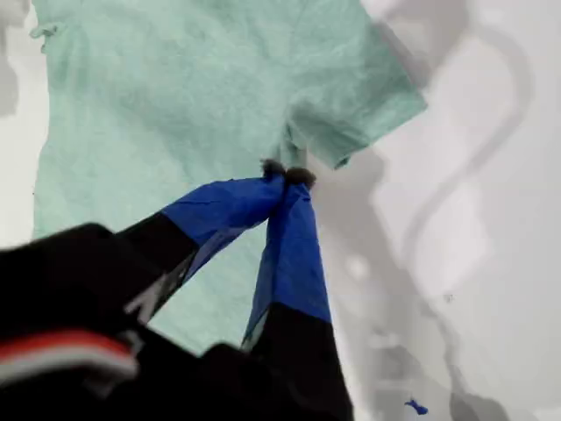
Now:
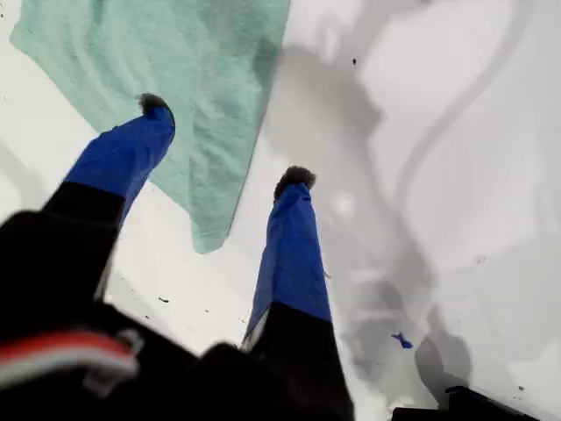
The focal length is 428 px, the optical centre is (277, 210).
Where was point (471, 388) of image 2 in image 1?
out of view
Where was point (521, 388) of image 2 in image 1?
out of view
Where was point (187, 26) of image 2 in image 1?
[160, 167]
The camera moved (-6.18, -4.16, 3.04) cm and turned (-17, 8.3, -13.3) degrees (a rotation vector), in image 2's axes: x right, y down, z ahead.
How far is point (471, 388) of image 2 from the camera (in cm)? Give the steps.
Match in image 1: out of view, so can't triangulate
Depth ≈ 29.3 cm
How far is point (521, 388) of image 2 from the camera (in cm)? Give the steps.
Match in image 1: out of view, so can't triangulate
Depth ≈ 27.8 cm
